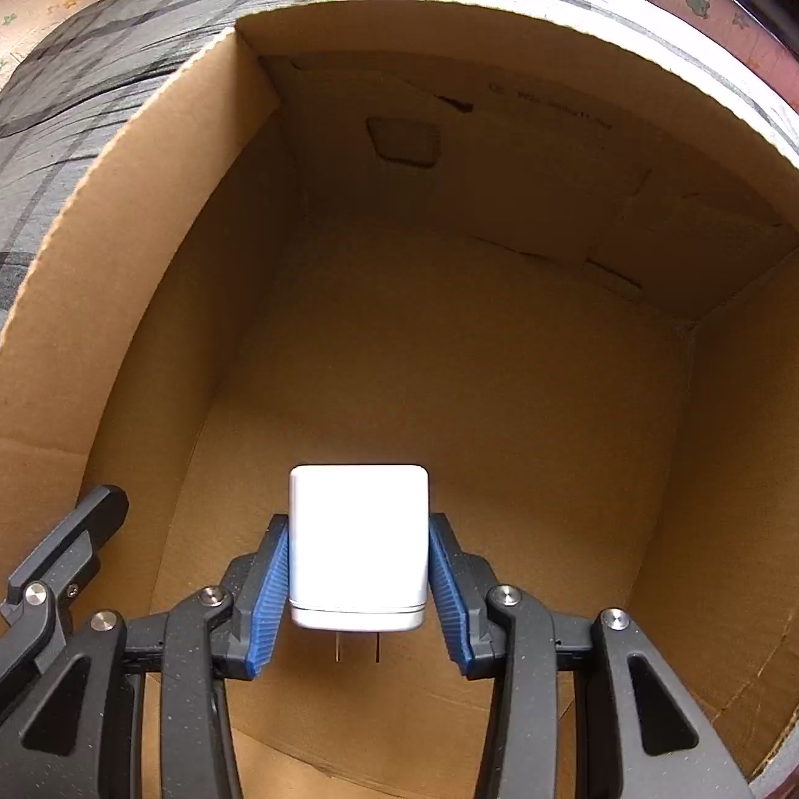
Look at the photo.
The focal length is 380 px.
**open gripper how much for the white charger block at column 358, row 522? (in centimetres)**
4.0 cm

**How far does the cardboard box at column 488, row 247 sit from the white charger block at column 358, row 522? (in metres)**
0.133 m

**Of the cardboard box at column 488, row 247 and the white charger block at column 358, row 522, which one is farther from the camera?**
The cardboard box

